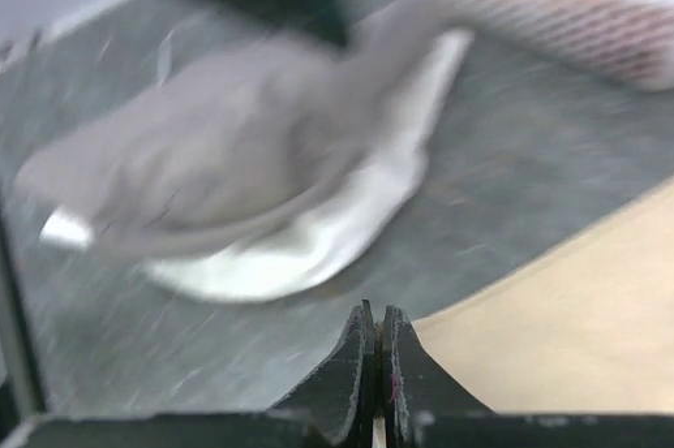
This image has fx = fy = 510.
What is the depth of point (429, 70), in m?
0.335
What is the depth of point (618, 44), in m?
0.292
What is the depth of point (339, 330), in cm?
29.7
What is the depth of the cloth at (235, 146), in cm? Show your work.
Real size ~ 24.8 cm
Edges: (91, 228), (440, 31)
Size in pixels = sqrt((440 - 91)**2 + (228 - 31)**2) = 401 px
Distance = focal length * real size / size in pixels = 510 * 24.8 / 401 = 31.5 cm
